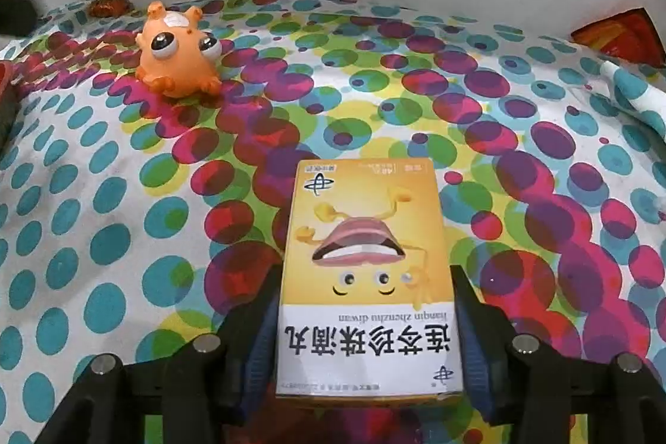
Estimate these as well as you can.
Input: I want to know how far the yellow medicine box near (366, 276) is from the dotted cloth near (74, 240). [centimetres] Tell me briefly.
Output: approx 15.8 cm
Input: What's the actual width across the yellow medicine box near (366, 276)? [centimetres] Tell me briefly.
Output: Something like 4.9 cm.
